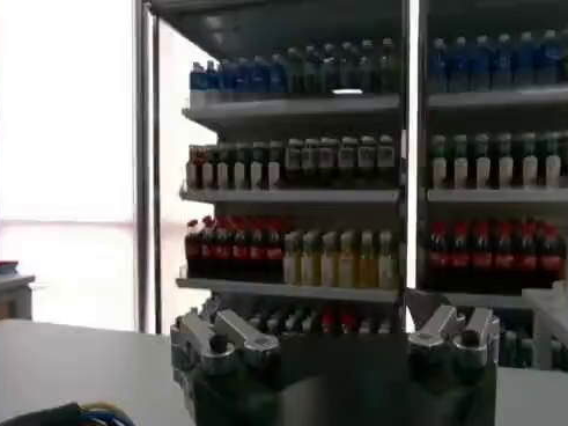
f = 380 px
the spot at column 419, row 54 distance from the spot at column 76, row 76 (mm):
2264
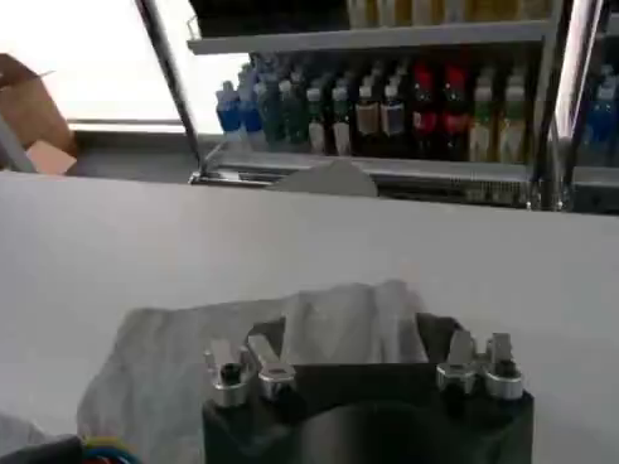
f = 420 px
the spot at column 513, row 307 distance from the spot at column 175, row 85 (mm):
1154
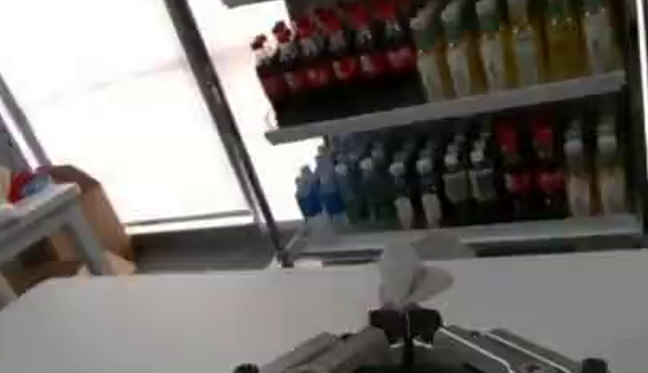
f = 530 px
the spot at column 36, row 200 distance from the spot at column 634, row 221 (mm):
1368
